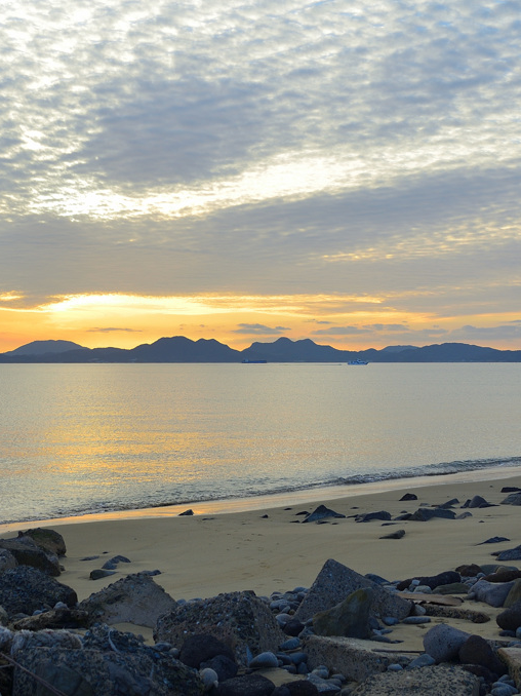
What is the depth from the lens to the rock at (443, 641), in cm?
515.2
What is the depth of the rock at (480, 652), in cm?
493.4
